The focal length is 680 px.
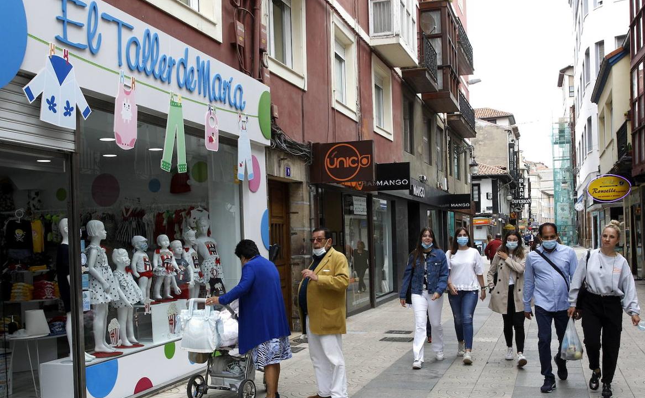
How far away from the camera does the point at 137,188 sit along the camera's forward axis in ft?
25.6

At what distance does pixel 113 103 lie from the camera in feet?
22.3

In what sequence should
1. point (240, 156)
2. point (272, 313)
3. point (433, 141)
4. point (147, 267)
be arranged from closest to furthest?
point (272, 313)
point (147, 267)
point (240, 156)
point (433, 141)

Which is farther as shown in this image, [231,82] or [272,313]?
[231,82]

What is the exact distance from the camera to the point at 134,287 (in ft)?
25.0

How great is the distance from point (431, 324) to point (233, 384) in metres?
3.29

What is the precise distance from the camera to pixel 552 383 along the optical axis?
23.3 ft

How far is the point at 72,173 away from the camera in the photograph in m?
6.31

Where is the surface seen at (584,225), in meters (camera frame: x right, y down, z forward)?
(24.22, 2.49, 62.28)

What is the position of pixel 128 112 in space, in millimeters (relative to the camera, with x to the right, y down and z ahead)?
(-1967, -873, 6858)

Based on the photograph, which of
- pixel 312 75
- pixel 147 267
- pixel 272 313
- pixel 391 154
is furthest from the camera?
pixel 391 154

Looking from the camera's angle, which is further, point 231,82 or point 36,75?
point 231,82

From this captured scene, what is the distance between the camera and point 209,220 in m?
9.26

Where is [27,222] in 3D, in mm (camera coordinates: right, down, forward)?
(-2660, 208, 6121)

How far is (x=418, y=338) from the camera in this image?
8595 millimetres

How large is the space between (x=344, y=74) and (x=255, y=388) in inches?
373

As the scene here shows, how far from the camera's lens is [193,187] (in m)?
8.89

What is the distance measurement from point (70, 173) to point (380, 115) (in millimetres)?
12358

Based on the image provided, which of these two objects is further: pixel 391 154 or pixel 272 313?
pixel 391 154

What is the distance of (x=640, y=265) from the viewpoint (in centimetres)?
2425

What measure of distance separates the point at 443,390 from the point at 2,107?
5.10m

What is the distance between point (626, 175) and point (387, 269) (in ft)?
33.4

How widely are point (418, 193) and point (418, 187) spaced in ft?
0.63
